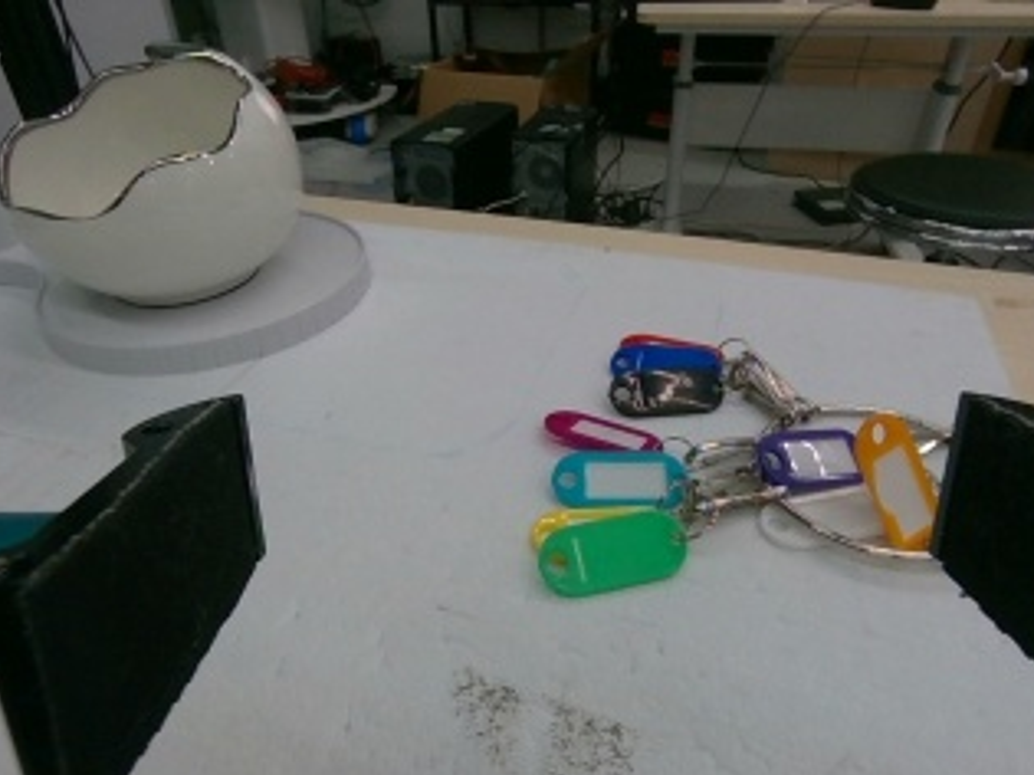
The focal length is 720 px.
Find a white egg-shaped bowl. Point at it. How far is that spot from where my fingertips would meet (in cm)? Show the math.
Where the fingertips would meet: at (574, 435), depth ≈ 11.2 cm
White egg-shaped bowl: at (149, 182), depth ≈ 28.8 cm
Ahead = object depth - fingertip depth = 28.8 - 11.2 = 17.6 cm
Right of the fingertips ≈ -15.9 cm
Down from the fingertips ≈ -9.2 cm
Total distance = √(ahead² + right² + down²) = √(17.6² + (-15.9)² + (-9.2)²) = 25.4 cm
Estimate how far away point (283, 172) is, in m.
0.333
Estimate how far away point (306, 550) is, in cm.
23.5
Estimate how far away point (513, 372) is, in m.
0.318
